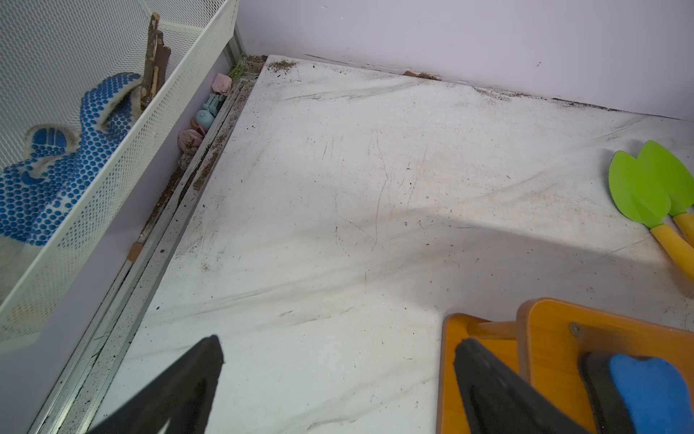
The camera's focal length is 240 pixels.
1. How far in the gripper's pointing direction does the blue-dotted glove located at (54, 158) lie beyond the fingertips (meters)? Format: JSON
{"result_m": 0.14}
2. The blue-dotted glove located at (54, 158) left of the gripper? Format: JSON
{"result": true}
